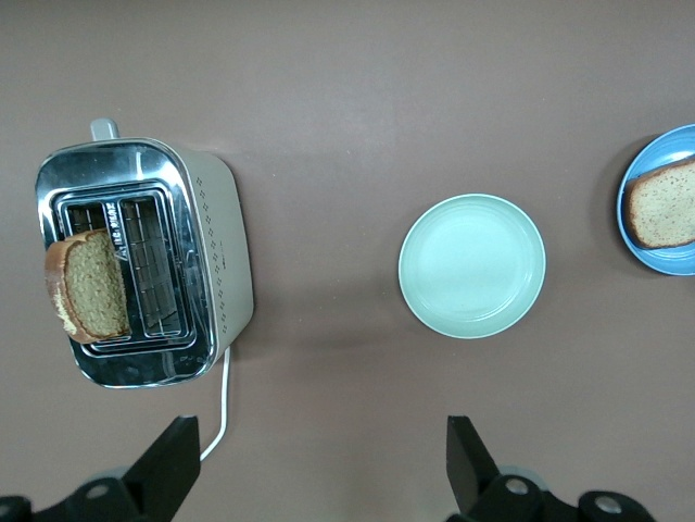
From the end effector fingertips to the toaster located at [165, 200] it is 313 mm.
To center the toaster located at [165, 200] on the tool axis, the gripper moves 167 mm to the left and 103 mm up.
